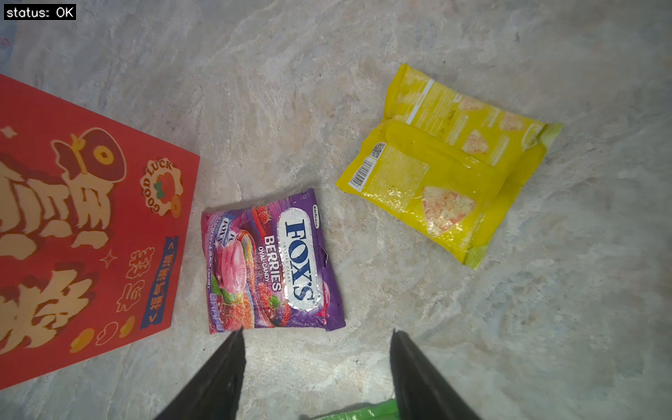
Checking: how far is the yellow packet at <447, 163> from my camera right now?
20 cm
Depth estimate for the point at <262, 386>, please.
26 cm
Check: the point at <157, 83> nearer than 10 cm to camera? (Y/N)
N
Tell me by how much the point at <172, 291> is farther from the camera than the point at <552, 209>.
9 cm
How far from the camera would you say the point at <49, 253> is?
16 cm
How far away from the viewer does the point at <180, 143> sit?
32 cm
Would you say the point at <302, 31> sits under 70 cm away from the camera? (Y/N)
Y
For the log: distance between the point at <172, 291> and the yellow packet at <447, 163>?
33 cm
